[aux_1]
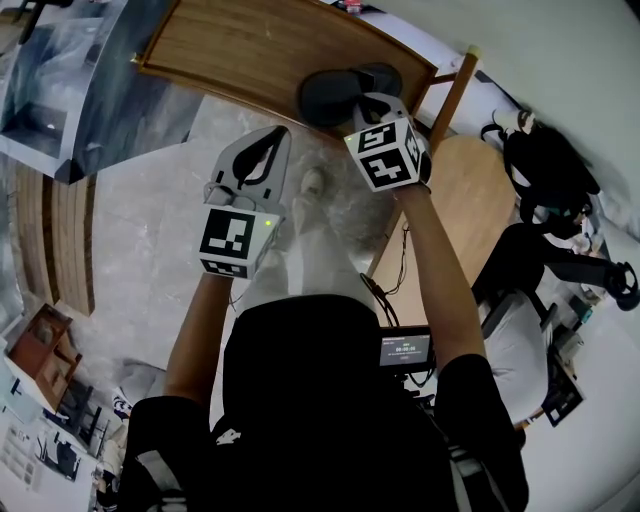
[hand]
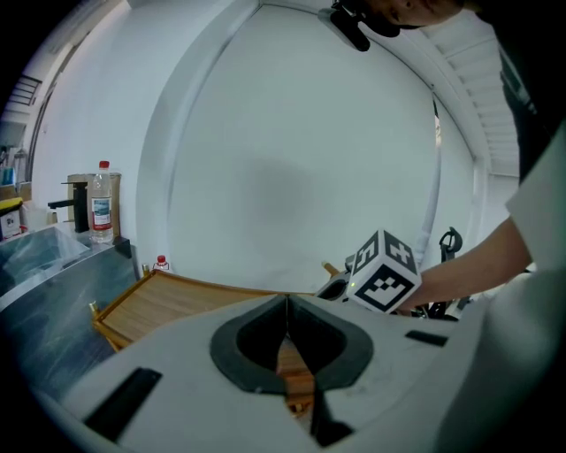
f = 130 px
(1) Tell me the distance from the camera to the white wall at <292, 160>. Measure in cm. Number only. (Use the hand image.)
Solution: 53.4
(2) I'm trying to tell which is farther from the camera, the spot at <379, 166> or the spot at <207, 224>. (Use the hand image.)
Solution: spot at <379, 166>
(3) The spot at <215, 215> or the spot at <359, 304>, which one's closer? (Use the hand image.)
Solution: spot at <359, 304>
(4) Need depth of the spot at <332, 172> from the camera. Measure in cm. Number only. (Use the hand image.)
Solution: 58.0
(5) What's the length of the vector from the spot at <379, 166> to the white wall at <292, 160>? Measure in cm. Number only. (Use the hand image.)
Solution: 52.2
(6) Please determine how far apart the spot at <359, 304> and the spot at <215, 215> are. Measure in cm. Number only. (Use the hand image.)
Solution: 55.3
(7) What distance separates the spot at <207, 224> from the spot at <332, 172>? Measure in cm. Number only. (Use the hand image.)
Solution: 60.8
